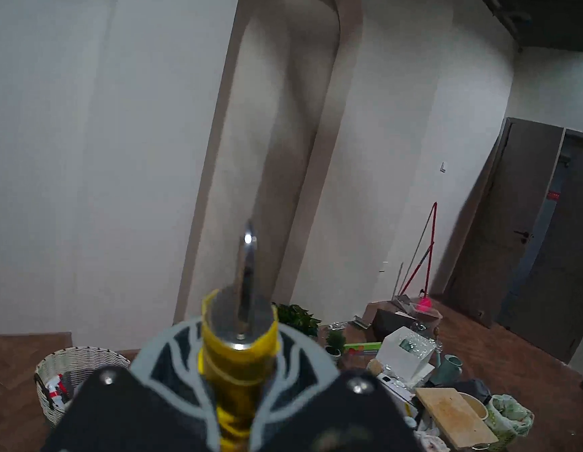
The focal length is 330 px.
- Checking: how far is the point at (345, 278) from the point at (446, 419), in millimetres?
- It comes to 1192 mm.
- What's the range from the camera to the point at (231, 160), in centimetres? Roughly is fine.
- About 177 cm from the camera.
